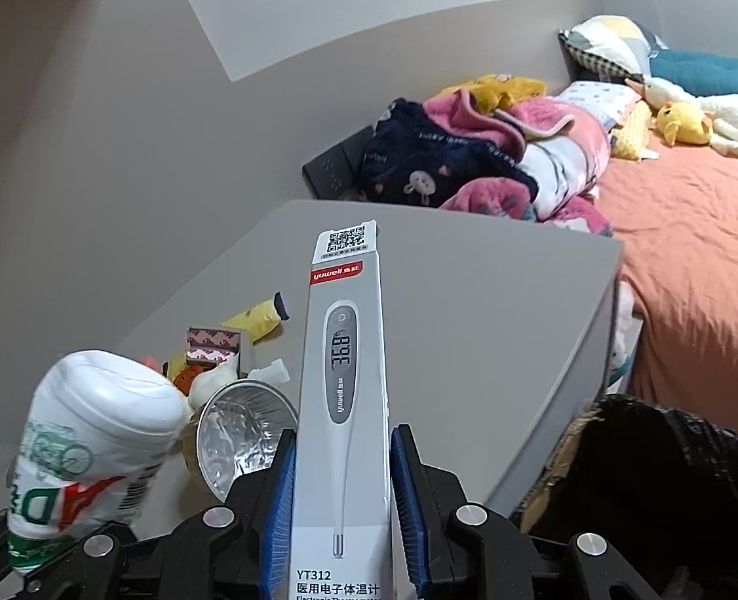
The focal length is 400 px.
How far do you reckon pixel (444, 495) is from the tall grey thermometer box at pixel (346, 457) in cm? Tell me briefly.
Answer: They're about 2.9 centimetres apart.
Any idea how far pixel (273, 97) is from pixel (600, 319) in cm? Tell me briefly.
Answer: roughly 54.6 centimetres
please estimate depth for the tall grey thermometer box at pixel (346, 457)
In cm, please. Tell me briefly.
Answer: It's 10.0 centimetres away.
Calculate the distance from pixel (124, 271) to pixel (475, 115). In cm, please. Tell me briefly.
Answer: Straight line: 55.5 centimetres.
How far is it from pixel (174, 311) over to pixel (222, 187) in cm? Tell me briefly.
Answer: The distance is about 19.7 centimetres.
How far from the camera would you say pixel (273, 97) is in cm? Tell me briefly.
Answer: That's 56.4 centimetres.
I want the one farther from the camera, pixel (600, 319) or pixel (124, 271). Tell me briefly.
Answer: The farther one is pixel (124, 271).
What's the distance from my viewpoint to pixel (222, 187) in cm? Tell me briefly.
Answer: 54.9 centimetres or so.
